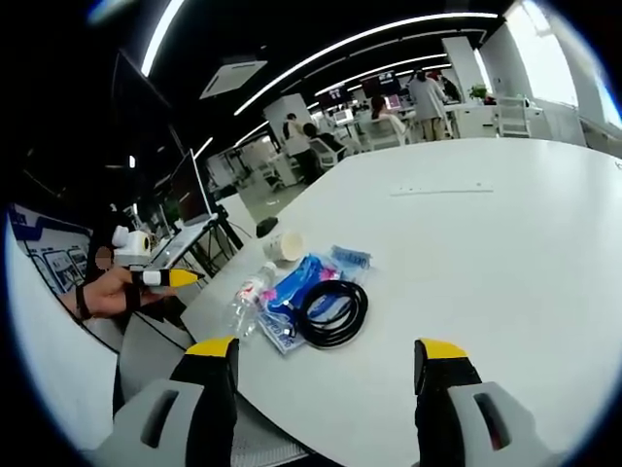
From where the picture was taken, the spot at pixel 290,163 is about 393 cm away.
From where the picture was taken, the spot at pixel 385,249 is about 38 cm away.
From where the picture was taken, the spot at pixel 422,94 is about 190 cm away.
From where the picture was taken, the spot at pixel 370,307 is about 29 cm away.
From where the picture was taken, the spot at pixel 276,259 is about 47 cm away.
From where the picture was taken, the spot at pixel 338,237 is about 48 cm away.
